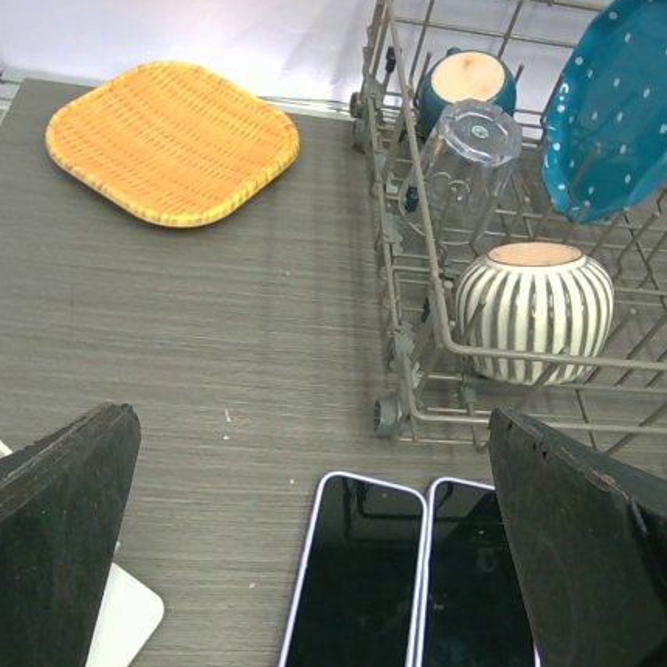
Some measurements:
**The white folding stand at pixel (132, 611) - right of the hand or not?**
No

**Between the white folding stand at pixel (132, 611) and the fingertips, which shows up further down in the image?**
The white folding stand at pixel (132, 611)

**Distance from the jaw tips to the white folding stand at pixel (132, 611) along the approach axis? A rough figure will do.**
About 2 centimeters

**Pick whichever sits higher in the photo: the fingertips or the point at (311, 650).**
The fingertips

